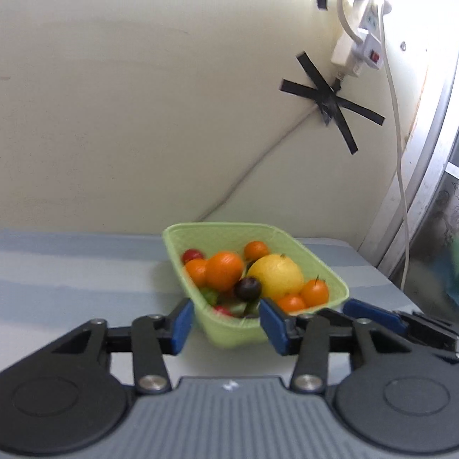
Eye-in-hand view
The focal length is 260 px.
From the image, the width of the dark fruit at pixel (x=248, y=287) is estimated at 0.03 metres.
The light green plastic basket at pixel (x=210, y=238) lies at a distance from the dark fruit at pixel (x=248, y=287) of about 0.11 metres.
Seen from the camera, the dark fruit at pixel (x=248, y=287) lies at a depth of 0.24 metres.
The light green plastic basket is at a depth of 0.33 metres.
